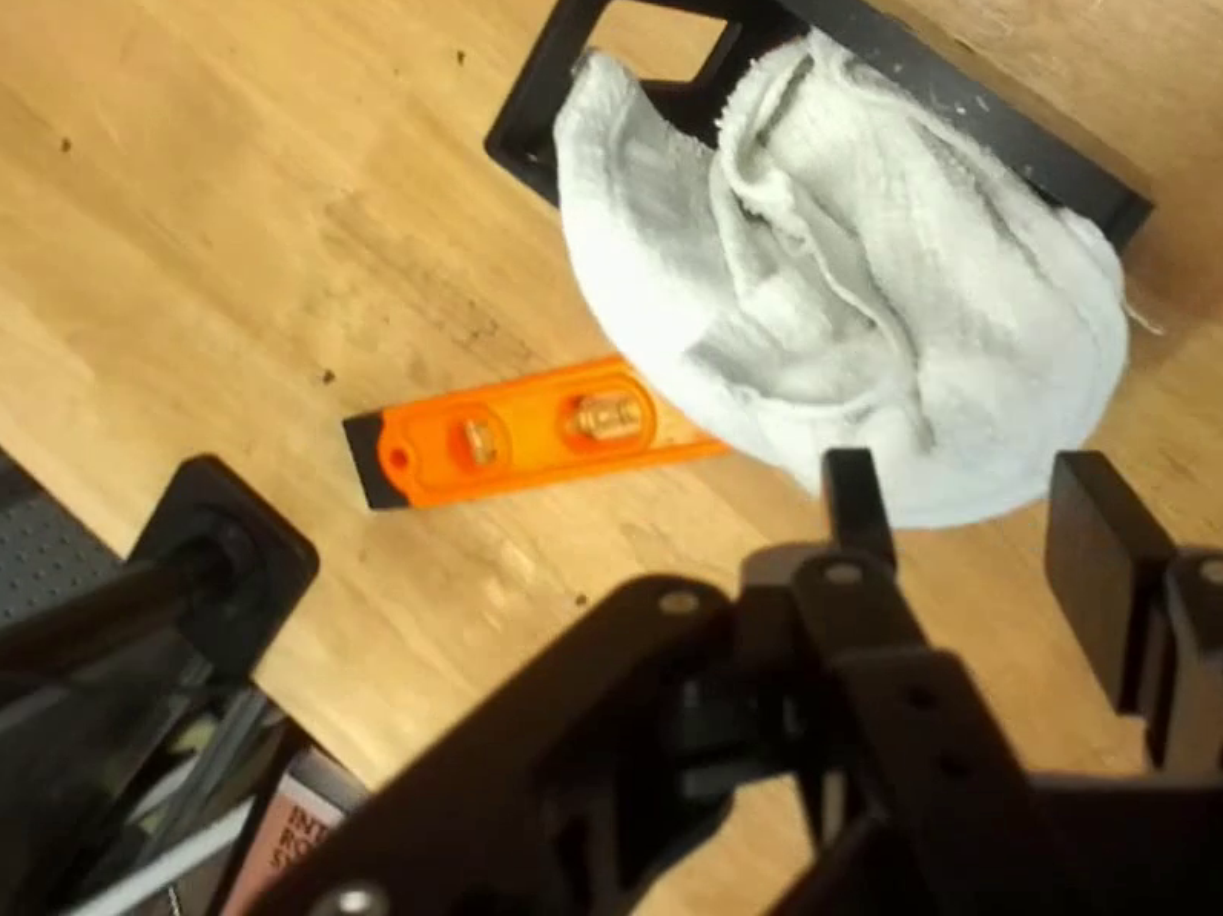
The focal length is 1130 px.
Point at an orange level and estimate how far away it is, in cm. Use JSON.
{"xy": [514, 433], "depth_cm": 41.9}
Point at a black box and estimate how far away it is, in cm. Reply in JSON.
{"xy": [896, 66], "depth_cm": 23.3}
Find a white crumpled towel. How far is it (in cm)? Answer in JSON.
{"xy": [850, 257], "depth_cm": 25.7}
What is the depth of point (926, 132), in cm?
26.0
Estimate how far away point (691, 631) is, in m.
0.114
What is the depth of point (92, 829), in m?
1.634
